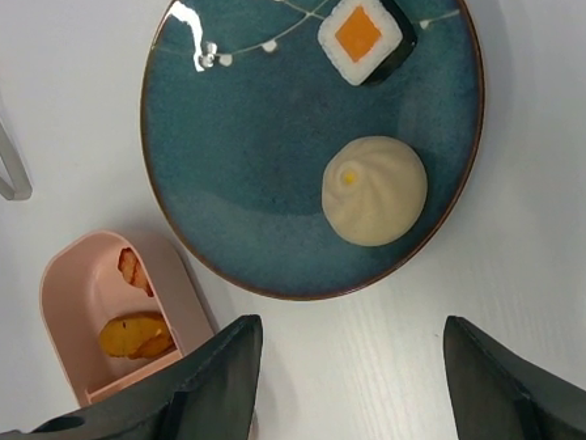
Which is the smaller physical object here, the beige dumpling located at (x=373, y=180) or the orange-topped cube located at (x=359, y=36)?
The orange-topped cube.
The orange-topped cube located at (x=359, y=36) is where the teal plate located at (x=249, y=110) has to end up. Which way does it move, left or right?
Right.
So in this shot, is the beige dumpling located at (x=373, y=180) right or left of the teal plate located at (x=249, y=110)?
Right.
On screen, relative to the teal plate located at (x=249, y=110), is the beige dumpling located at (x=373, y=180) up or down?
Down.
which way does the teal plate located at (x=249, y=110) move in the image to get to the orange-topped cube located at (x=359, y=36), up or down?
Up.
